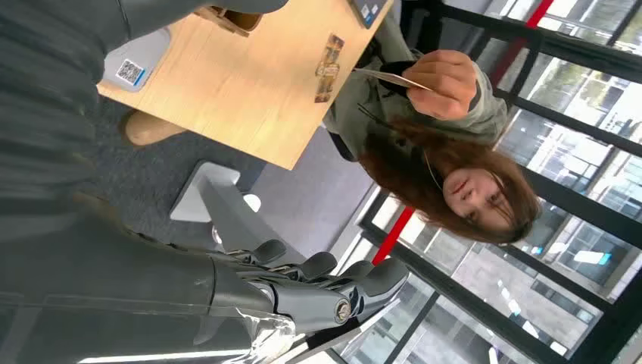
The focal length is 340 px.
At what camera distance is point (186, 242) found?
1883 millimetres

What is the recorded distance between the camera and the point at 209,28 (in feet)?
1.55

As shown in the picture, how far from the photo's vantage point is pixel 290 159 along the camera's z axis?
2.680ft

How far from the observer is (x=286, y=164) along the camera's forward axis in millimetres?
814
